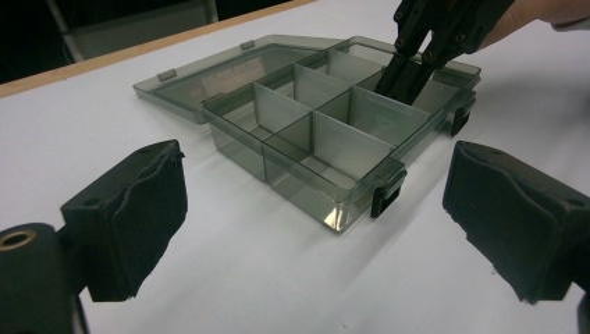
Q: From the camera's point of view, is the spot at pixel (198, 118) more than 100 mm away? (Y/N)
A: Y
Q: From the camera's point of view, is the spot at pixel (173, 32) more than 1000 mm away? (Y/N)
A: Y
Q: From the camera's point of view, is the spot at pixel (425, 265) more than 70 mm away? (Y/N)
A: Y
Q: From the camera's point of view, is the spot at pixel (491, 53) more than 200 mm away? (Y/N)
A: Y
Q: From the camera's point of view, is the spot at pixel (238, 237) more than 100 mm away? (Y/N)
A: Y
Q: From the camera's point of view, is the spot at pixel (292, 137) more than 80 mm away? (Y/N)
A: Y
